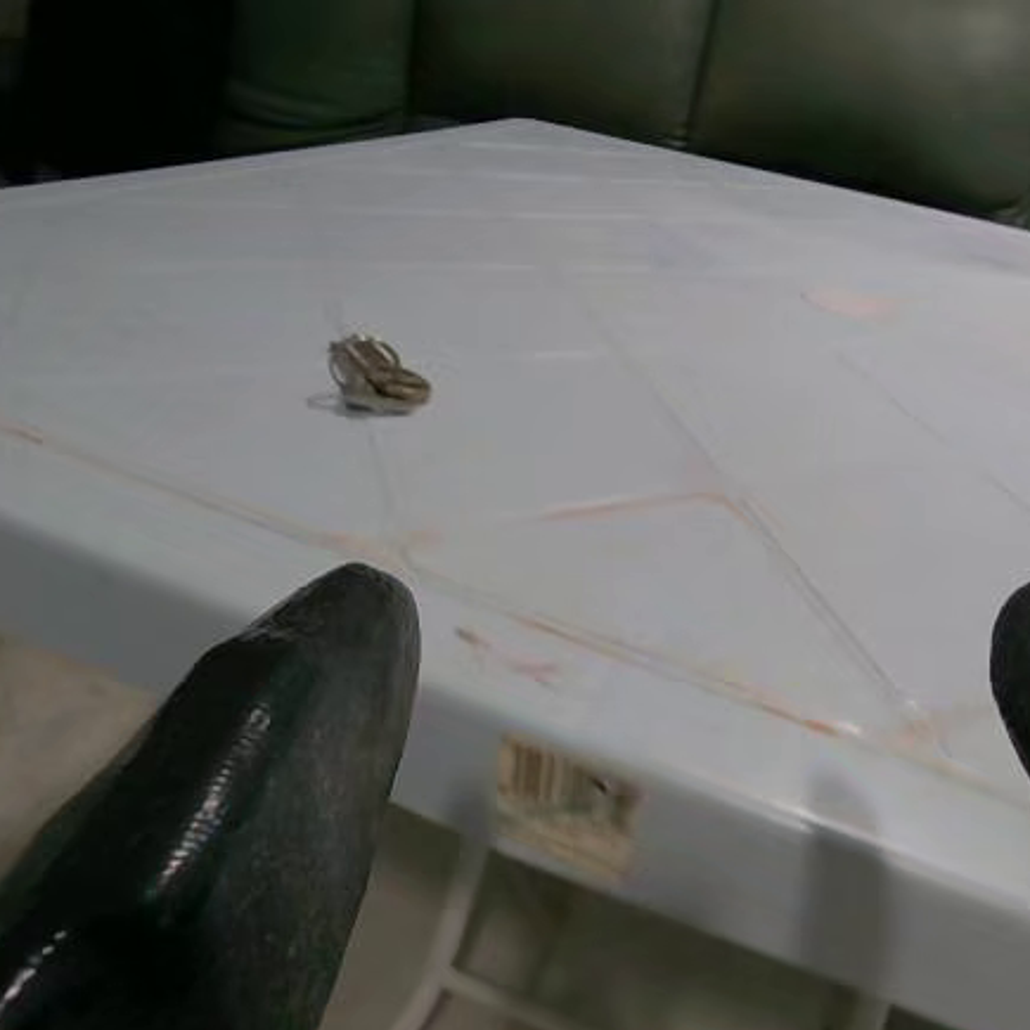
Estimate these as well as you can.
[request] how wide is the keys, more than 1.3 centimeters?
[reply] Yep.
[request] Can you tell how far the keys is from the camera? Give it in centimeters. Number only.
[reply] 31.8
